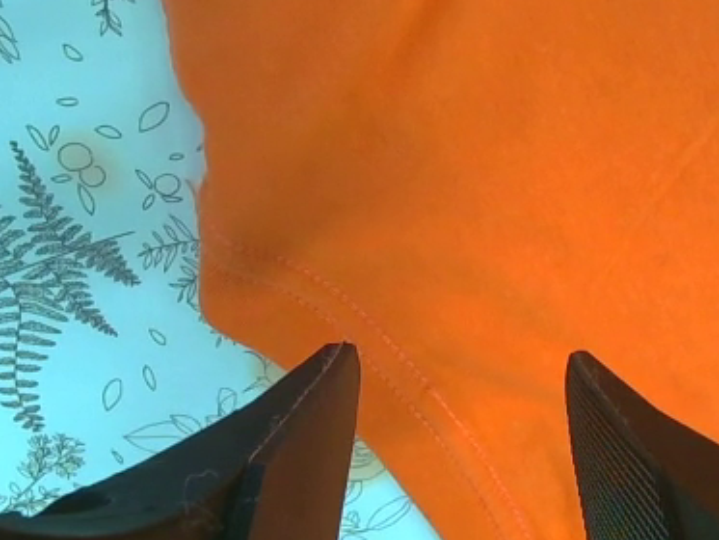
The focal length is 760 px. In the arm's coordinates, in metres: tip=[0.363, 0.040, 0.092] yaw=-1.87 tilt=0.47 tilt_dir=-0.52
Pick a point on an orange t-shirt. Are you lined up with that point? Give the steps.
Orange t-shirt: pixel (698, 91)
Going straight down, the gripper lands at: (430, 227)
Offset right in the image ≈ 0.074 m
Offset up in the image ≈ 0.038 m
Image right, in the arm's axes = (cos(yaw), sin(yaw)) = (cos(-1.87), sin(-1.87)) = (-0.295, -0.956)
Image up, in the arm's axes = (-sin(yaw), cos(yaw)) = (0.956, -0.295)
Move = offset right × image right + offset up × image up = 0.074 × (-0.295, -0.956) + 0.038 × (0.956, -0.295) = (0.014, -0.082) m
Goal = tip + move = (0.363, 0.040) + (0.014, -0.082) = (0.377, -0.042) m
Distance to move = √(0.014² + (-0.082)²) = 0.083 m
Lined up (within 0.02 m)? 0.083 ≥ 0.02, so no
